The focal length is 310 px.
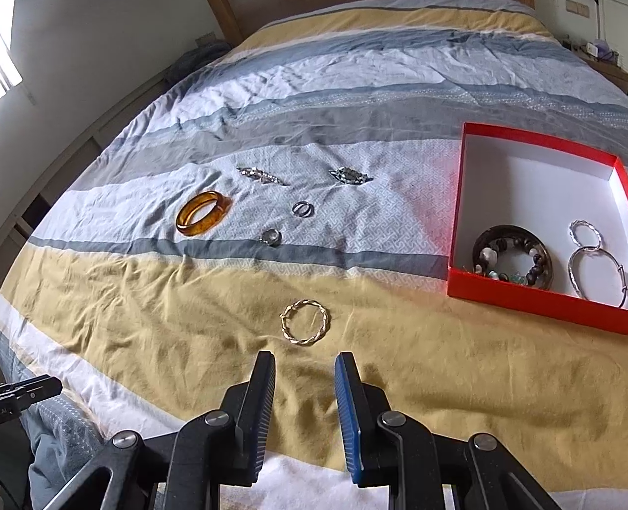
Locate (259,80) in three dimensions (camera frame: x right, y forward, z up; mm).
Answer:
(-155, 785, 519)

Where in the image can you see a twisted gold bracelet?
(304,322)

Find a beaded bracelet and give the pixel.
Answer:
[513,258]

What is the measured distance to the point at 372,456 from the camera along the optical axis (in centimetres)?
6.6

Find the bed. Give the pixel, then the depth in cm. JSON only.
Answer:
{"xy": [199, 322], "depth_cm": 27.0}

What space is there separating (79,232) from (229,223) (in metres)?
0.43

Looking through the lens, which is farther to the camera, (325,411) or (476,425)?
(325,411)

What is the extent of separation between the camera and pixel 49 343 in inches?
12.90

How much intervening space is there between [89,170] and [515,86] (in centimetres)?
116.3

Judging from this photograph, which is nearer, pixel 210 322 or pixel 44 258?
pixel 210 322

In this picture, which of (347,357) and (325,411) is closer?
(347,357)

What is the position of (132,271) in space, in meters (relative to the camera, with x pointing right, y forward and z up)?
(-0.245, 0.362, -0.018)

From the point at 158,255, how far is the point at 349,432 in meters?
0.36

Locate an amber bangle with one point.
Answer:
(202, 213)

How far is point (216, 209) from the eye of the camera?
376 millimetres

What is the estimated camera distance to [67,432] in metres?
0.20

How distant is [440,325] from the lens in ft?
0.67

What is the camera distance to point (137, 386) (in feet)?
0.79

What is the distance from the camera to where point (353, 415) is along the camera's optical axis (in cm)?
8.0

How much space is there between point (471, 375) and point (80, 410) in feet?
1.25

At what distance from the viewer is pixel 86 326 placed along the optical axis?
326mm

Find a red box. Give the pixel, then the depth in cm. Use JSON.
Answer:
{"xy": [545, 300], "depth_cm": 17.0}
